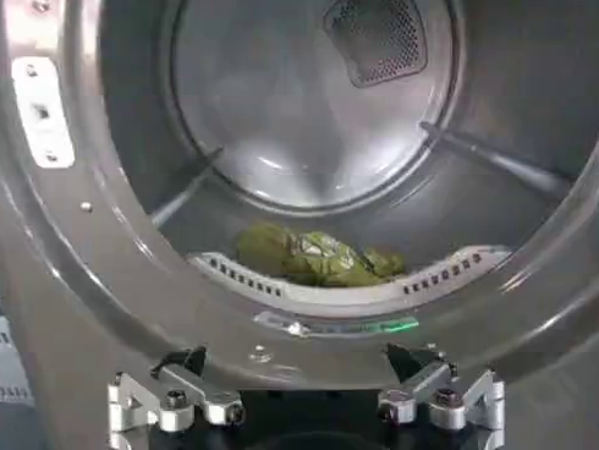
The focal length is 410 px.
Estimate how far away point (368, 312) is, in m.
0.025
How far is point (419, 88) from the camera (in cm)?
5.6
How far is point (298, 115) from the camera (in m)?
0.060
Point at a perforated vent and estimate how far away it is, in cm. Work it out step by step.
Pixel: (374, 29)
Edges: (338, 48), (421, 24)
Size in the image = sqrt((421 - 338)^2 + (48 - 24)^2) = 86 px
Real size: about 1.1 cm
Depth = focal length * real size / size in the image = 410 * 1.1 / 86 = 5.2 cm
